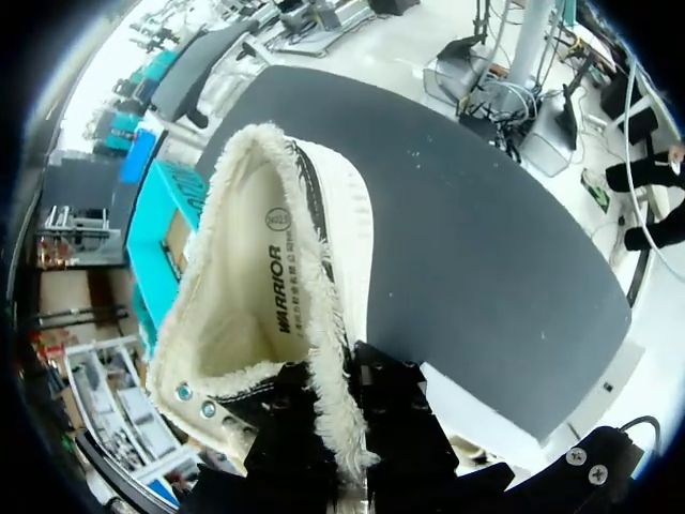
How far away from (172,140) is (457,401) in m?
1.519

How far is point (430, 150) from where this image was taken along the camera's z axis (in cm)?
33.1

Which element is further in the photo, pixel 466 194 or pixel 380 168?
pixel 380 168

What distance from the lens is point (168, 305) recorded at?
424mm

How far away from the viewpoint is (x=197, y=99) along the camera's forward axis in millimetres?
725

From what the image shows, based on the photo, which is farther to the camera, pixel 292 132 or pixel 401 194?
pixel 292 132

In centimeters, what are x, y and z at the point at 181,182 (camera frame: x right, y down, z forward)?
(-38.7, -18.6, 39.6)

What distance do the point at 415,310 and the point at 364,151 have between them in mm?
285

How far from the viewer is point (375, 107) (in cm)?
36.1

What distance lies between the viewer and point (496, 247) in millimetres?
301

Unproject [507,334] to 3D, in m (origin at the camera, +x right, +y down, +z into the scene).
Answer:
(0.263, 0.118, 0.292)

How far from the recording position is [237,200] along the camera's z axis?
3.80 inches

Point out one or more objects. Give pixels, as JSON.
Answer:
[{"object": "insole", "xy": [285, 290]}]

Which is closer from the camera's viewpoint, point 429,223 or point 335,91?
point 429,223

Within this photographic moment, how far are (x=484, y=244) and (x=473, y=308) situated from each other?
10.2 centimetres

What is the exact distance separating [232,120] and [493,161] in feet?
2.126

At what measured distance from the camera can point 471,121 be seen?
2.688 feet

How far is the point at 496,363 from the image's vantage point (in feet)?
0.970
